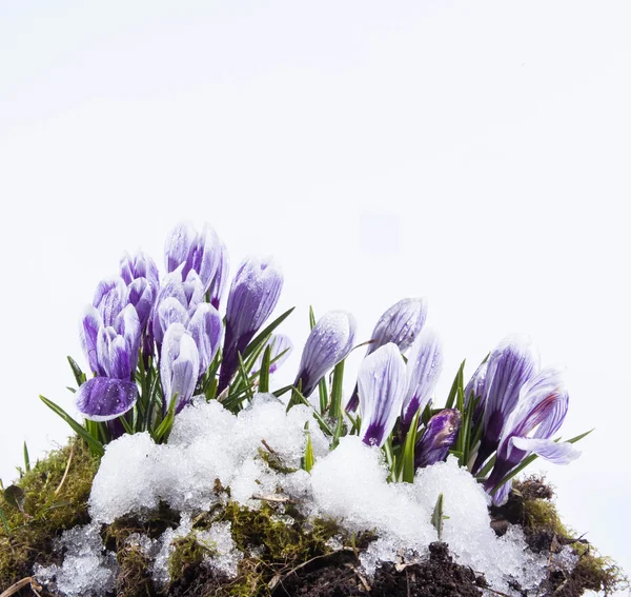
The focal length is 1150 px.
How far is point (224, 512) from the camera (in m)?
0.387
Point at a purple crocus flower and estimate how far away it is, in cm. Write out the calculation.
Position in the image: (504, 389)
Edges: (474, 473), (521, 337)
Span in the image = sqrt((521 - 474)^2 + (473 - 337)^2) = 144 px
Physical span: about 5.2 cm
Depth = focal length * physical span / span in the image = 1150 * 5.2 / 144 = 41.5 cm
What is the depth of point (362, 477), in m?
0.384
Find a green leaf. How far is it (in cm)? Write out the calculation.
Position in the image: (531, 460)
Edges: (491, 492), (592, 429)
Span in the image = sqrt((592 - 491)^2 + (492 - 429)^2) = 119 px
Physical span: about 4.3 cm
Depth = focal length * physical span / span in the image = 1150 * 4.3 / 119 = 41.6 cm
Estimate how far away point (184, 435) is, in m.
0.413
